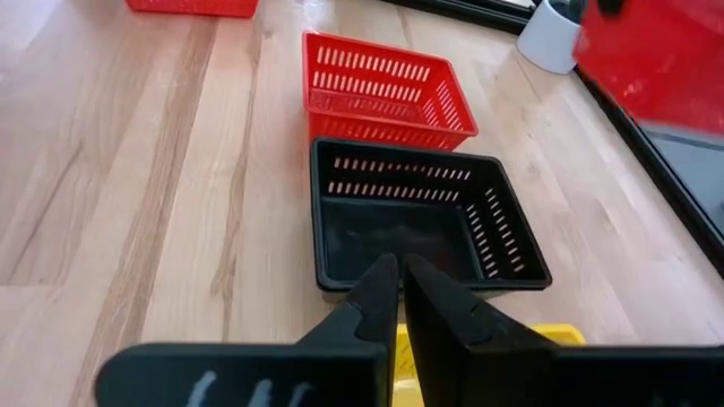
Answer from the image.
Operator: Determine whether point [596, 306] is located at a distance greater than 210 mm from the camera.
1) Yes
2) No
Robot: 1) Yes
Operator: Is the distance from the camera to point [605, 145] smaller than the distance from the camera to point [484, 175]?
1) Yes
2) No
Robot: 2) No
Operator: Depth to point [603, 312], please.
1) 309 mm
2) 187 mm
Robot: 1) 309 mm
Operator: Q: distance between point [377, 131] and point [244, 120]?
1) 120 mm
2) 61 mm
Robot: 1) 120 mm
